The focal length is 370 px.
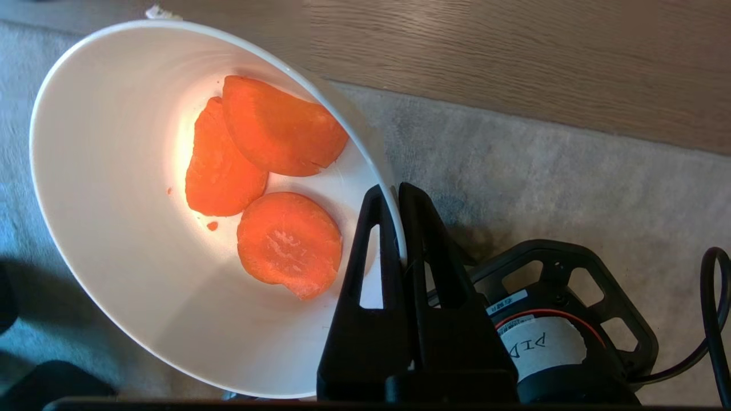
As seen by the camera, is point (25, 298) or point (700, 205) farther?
point (25, 298)

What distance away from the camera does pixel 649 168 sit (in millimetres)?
736

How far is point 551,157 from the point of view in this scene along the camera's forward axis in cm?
74.4

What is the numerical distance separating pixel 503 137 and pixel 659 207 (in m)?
0.371

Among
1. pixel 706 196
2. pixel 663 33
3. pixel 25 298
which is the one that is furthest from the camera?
pixel 25 298

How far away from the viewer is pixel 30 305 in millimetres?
1022

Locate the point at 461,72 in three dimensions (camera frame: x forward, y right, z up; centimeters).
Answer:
(69.6, 17.8, 25.9)

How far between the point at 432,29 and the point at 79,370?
1.365 m

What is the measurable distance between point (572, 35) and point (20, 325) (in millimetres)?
1582

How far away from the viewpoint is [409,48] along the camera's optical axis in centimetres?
68.8

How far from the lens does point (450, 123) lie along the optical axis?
73.5 centimetres

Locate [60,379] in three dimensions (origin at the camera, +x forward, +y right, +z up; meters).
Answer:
(1.056, -0.897, -0.501)

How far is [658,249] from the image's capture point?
2.632ft

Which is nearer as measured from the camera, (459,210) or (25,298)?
(459,210)

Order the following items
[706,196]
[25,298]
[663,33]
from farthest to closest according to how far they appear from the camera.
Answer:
[25,298], [706,196], [663,33]

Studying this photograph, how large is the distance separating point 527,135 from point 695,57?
0.308 m

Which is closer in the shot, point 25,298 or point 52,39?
point 52,39

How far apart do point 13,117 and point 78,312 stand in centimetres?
53.7

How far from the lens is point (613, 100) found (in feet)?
2.272

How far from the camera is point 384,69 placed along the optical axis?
2.320ft

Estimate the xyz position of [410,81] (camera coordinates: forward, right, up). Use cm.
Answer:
(71.1, 8.2, 24.6)

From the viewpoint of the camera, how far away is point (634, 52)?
0.659 m

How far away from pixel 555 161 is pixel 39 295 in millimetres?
1365
